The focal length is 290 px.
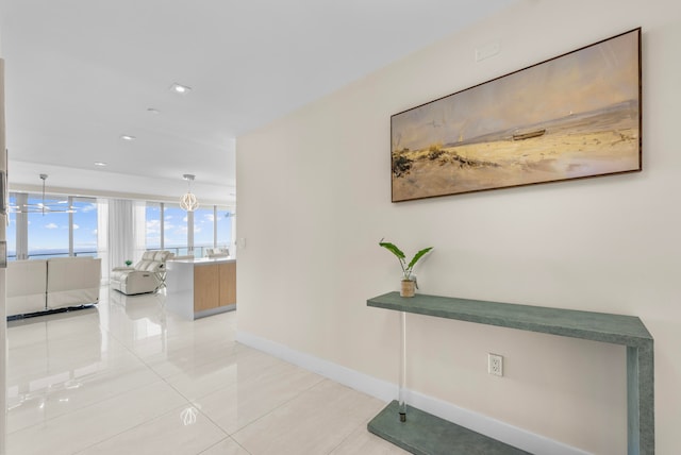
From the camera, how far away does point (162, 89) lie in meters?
2.54

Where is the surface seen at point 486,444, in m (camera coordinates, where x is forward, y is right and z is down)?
(1.67, 0.84, 1.24)

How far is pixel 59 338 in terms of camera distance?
12.1ft

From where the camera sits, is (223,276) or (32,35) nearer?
(32,35)

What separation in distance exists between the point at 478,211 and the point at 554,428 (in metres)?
1.22

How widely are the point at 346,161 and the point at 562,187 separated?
150 centimetres

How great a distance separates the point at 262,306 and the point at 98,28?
263 centimetres

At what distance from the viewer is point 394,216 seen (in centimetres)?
217

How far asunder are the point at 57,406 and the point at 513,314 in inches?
126

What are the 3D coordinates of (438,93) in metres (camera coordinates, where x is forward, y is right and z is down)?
(1.95, 0.66, -0.90)

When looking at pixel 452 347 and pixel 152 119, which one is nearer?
pixel 452 347

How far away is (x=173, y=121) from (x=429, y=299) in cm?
320

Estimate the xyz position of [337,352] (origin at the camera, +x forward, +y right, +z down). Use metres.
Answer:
(2.53, -0.02, 1.08)

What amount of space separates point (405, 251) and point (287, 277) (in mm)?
1366

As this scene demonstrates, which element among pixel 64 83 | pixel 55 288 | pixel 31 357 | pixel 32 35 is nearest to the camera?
pixel 32 35

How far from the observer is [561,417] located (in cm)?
152

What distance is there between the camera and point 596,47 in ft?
4.57

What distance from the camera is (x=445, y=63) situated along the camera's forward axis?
192 centimetres

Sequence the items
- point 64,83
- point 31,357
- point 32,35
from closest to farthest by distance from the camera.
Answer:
point 32,35
point 64,83
point 31,357

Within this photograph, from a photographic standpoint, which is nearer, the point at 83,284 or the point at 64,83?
the point at 64,83

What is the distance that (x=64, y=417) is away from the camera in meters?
2.05

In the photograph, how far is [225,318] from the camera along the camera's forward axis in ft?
15.0

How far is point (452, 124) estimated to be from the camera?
1.84 metres
